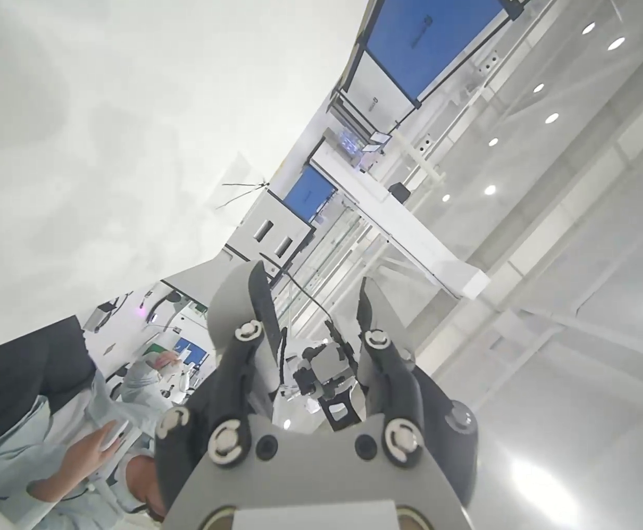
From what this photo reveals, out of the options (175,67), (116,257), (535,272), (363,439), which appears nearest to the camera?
(363,439)

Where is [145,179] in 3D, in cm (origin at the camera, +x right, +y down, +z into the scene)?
(-15.5, -7.5, 20.7)

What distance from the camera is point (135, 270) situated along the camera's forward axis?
11.51 inches

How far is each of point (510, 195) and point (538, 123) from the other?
1.322m

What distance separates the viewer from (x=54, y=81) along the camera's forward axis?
4.10 inches

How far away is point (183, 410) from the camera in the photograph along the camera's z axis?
67 millimetres

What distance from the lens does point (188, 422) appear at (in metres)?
0.064

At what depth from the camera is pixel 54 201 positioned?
14.0 cm

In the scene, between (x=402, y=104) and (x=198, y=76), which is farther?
(x=402, y=104)

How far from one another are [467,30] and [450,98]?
2.764 m

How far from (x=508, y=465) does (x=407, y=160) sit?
4406 mm

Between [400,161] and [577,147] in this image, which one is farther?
[400,161]

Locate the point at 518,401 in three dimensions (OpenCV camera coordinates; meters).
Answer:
(2.226, 1.540, 2.560)

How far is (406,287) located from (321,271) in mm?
1609

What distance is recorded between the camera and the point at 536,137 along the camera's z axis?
3.601 m

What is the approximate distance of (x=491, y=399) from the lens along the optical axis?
2.755 metres

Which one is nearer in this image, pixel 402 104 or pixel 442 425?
pixel 442 425

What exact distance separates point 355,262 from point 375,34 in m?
3.177

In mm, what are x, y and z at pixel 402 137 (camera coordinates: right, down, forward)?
(1262, -1980, 3829)

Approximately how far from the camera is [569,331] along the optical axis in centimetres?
250.6

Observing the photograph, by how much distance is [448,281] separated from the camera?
318.3 centimetres

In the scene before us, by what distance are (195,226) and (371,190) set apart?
3300 millimetres

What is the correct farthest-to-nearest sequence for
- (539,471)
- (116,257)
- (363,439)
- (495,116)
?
(495,116), (539,471), (116,257), (363,439)
